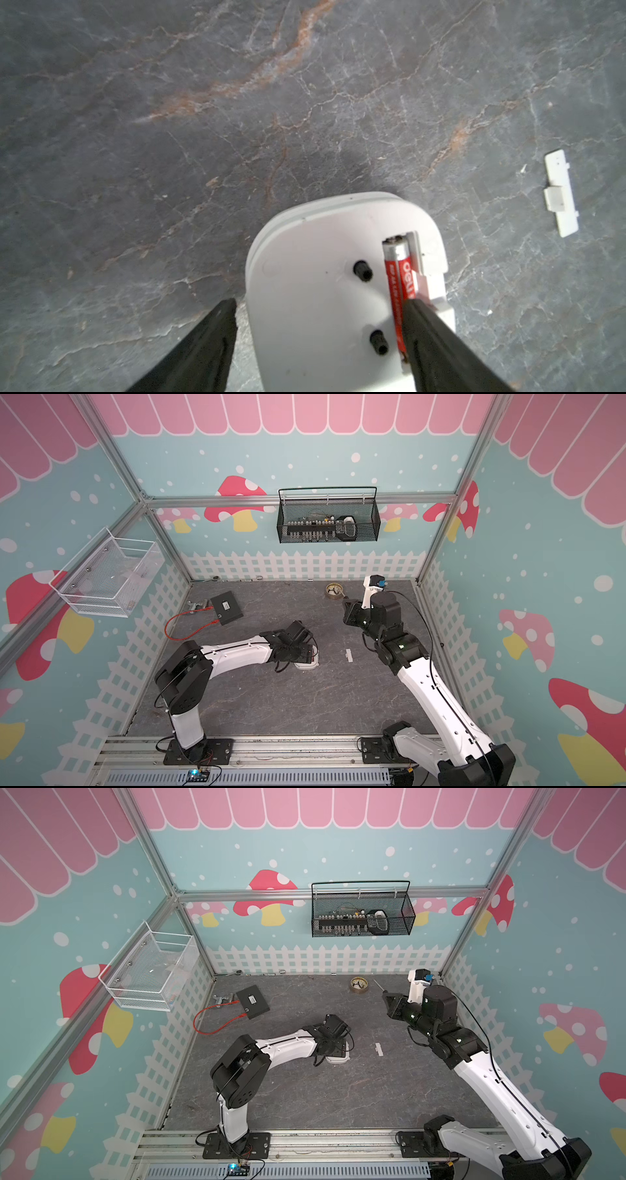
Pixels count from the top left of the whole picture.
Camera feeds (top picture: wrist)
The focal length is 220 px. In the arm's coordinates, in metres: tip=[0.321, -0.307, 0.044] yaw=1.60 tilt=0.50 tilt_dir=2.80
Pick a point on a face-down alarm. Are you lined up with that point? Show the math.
Face-down alarm: at (311, 271)
Where the gripper would land: (315, 314)
Gap right in the picture ≈ -0.002 m
Gap up in the picture ≈ 0.020 m
Picture right, in the arm's axes = (cos(yaw), sin(yaw)) = (cos(1.60), sin(1.60)) = (-0.029, 1.000)
Picture up, in the arm's axes = (-sin(yaw), cos(yaw)) = (-1.000, -0.029)
Move = gap right * picture right + gap up * picture up = -0.002 * (-0.029, 1.000) + 0.020 * (-1.000, -0.029) = (-0.020, -0.003) m
New position = tip + move = (0.321, -0.307) + (-0.020, -0.003) = (0.301, -0.310) m
Length of the move = sqrt((-0.020)^2 + (-0.003)^2) = 0.02022 m
Lined up (within 0.02 m)? 0.02022 >= 0.02, so no
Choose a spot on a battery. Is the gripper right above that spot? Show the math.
Battery: at (397, 281)
Where the gripper would land: (315, 314)
Gap right in the picture ≈ 0.034 m
Gap up in the picture ≈ 0.014 m
Picture right, in the arm's axes = (cos(yaw), sin(yaw)) = (cos(1.60), sin(1.60)) = (-0.029, 1.000)
Picture up, in the arm's axes = (-sin(yaw), cos(yaw)) = (-1.000, -0.029)
Move = gap right * picture right + gap up * picture up = 0.034 * (-0.029, 1.000) + 0.014 * (-1.000, -0.029) = (-0.015, 0.034) m
New position = tip + move = (0.321, -0.307) + (-0.015, 0.034) = (0.306, -0.273) m
Length of the move = sqrt((-0.015)^2 + 0.034^2) = 0.037 m
Lined up (within 0.02 m)? 0.037 >= 0.02, so no
